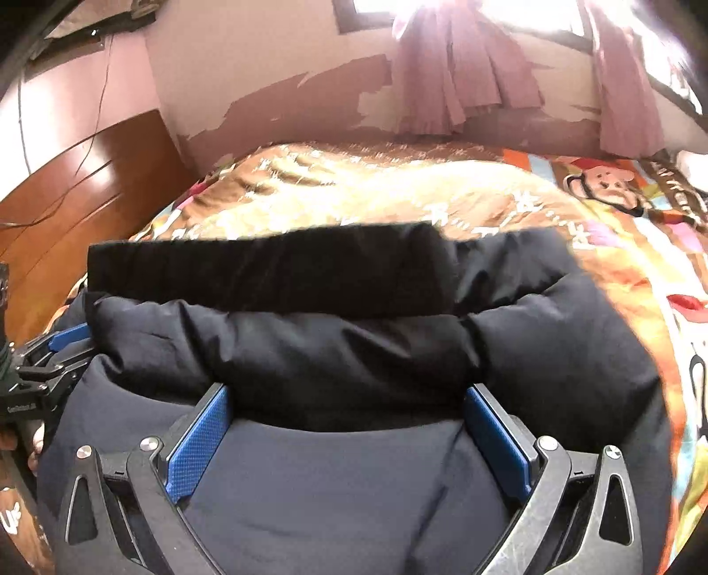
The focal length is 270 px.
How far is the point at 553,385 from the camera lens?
8.3 cm

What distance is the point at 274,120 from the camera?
821 mm

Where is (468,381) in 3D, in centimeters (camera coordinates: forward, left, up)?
(10.0, -4.8, -3.0)

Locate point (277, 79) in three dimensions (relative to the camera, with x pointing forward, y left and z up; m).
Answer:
(0.696, 0.258, 0.819)

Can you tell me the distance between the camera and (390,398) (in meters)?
0.102

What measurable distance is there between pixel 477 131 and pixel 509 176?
55.0 cm

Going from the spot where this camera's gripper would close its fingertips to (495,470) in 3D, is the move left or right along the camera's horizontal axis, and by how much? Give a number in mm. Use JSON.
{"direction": "right", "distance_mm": 48}

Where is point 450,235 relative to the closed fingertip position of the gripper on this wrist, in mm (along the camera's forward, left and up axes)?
(126, -101, 109)

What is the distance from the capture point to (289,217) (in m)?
0.359

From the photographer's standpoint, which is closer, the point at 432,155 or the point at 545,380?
the point at 545,380

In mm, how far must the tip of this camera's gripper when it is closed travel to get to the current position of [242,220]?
337

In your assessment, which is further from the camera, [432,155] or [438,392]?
[432,155]

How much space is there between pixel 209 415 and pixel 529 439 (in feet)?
0.355

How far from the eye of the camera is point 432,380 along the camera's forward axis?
10.0 centimetres

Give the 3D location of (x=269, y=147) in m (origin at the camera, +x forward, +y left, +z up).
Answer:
(0.701, 0.243, 0.486)

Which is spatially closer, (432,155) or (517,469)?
(517,469)

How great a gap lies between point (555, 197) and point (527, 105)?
0.651 meters

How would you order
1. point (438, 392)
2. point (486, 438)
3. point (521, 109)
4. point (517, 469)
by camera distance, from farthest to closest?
point (521, 109)
point (438, 392)
point (486, 438)
point (517, 469)

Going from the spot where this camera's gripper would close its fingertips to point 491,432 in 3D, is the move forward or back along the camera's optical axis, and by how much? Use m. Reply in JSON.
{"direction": "back", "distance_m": 0.052}

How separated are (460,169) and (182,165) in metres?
1.194

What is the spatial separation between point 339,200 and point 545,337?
336 millimetres

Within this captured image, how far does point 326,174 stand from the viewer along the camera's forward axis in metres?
0.549

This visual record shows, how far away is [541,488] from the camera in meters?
0.041

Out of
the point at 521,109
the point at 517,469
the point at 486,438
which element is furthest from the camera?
the point at 521,109

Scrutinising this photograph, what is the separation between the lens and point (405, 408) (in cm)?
10.3

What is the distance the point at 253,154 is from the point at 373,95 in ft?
1.436

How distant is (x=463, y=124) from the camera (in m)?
0.611
